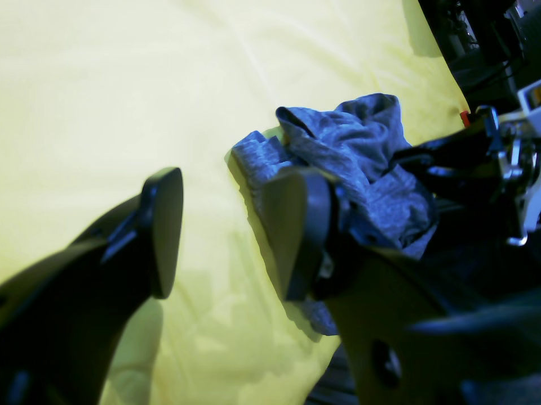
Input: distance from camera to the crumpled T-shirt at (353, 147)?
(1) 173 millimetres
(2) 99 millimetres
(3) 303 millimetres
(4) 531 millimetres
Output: (3)
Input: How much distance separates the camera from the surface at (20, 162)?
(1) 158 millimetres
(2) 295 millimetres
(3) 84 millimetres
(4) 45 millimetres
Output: (1)
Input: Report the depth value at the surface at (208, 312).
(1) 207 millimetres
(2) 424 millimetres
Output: (1)
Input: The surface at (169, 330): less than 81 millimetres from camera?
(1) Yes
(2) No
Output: (2)
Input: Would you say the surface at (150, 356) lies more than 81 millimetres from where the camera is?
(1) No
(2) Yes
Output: (2)
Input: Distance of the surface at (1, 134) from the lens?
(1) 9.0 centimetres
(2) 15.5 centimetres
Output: (2)
